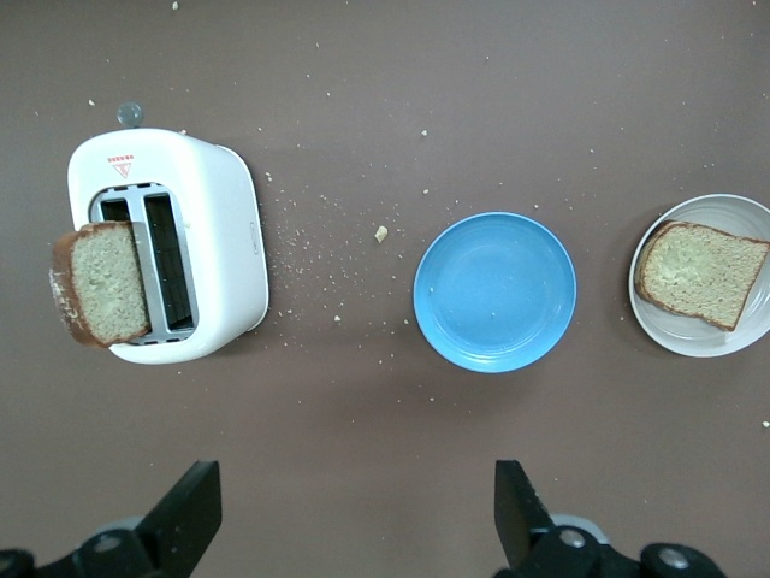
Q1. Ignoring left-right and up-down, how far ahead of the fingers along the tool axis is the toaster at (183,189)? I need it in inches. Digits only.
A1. 10.5

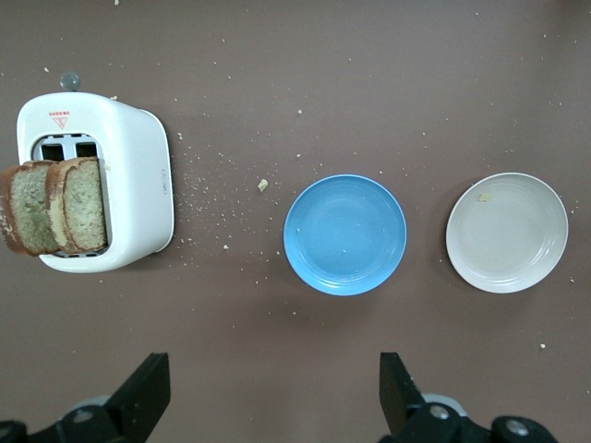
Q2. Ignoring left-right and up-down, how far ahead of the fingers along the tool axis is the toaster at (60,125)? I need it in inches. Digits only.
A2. 10.6

